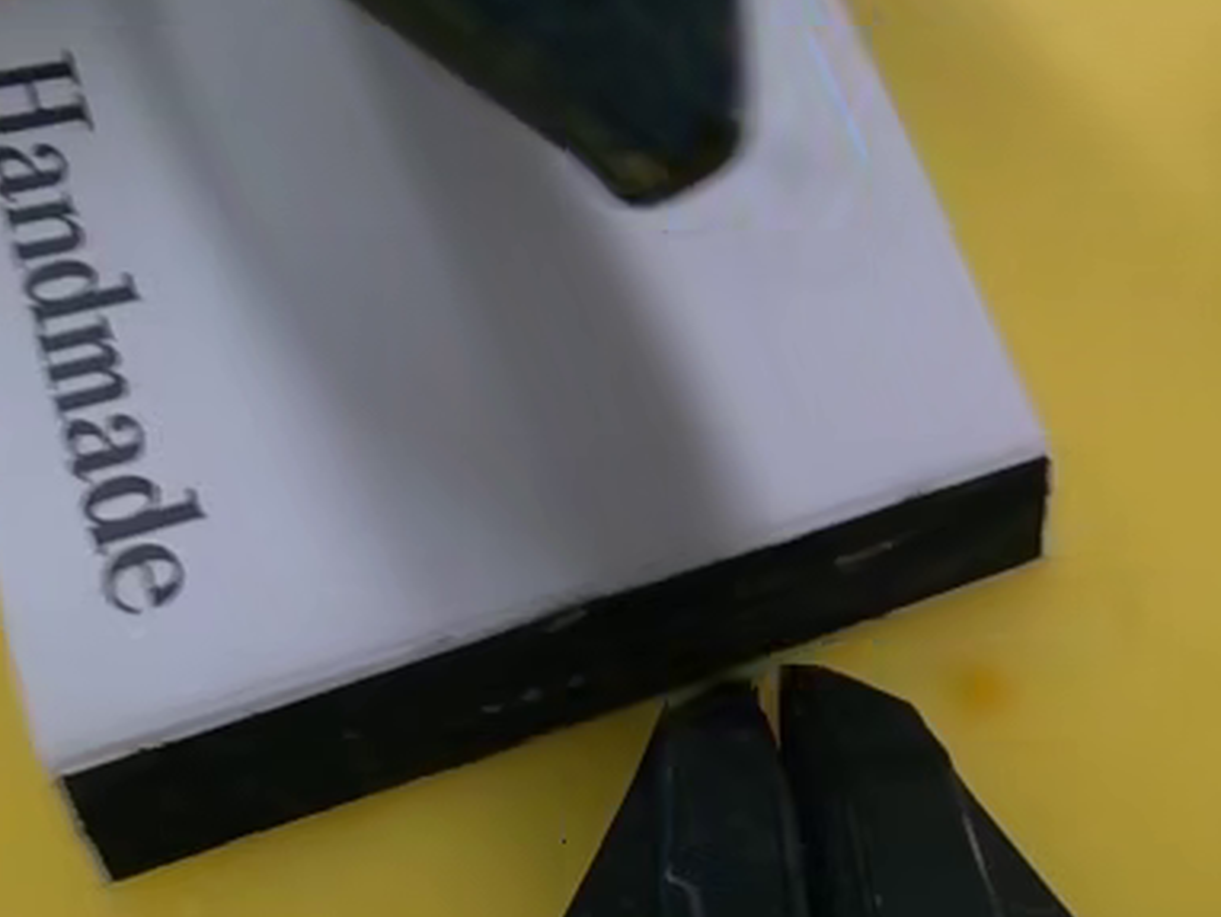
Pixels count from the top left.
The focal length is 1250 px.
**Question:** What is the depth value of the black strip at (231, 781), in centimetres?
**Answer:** Looks like 9.0 cm.

